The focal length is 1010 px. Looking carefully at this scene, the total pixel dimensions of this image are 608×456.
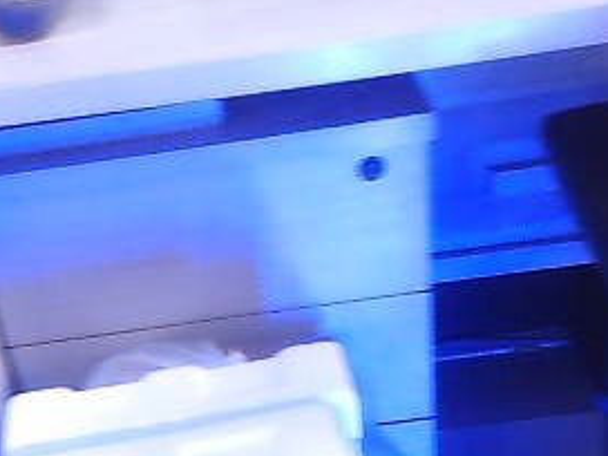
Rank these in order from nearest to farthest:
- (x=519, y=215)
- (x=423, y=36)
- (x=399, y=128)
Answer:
(x=423, y=36)
(x=399, y=128)
(x=519, y=215)

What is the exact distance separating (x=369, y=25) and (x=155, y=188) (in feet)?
0.844

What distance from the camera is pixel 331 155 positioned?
33.50 inches

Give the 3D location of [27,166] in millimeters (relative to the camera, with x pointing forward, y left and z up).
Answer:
(818, 224, 51)

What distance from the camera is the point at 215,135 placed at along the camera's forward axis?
845mm

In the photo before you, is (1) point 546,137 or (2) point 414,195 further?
(2) point 414,195

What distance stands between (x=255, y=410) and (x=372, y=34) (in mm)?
277

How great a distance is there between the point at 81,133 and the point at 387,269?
0.964 ft

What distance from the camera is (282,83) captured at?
0.656 metres

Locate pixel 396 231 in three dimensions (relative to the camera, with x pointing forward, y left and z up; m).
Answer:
(0.898, -0.080, -0.004)

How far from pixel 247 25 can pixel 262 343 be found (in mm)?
348

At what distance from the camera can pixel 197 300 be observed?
0.905m

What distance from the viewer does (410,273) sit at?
92.4 cm

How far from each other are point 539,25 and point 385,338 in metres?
0.382

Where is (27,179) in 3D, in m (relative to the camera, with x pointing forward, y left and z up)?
(0.819, 0.225, 0.040)

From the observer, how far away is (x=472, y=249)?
1.454 m

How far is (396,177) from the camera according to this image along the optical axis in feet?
2.858

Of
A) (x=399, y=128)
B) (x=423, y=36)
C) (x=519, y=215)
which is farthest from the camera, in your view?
(x=519, y=215)

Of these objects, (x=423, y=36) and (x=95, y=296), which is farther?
(x=95, y=296)

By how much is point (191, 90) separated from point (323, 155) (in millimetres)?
220

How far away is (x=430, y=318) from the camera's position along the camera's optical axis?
95.4 centimetres

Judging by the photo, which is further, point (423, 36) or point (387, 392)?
point (387, 392)

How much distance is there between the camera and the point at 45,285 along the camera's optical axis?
0.874m
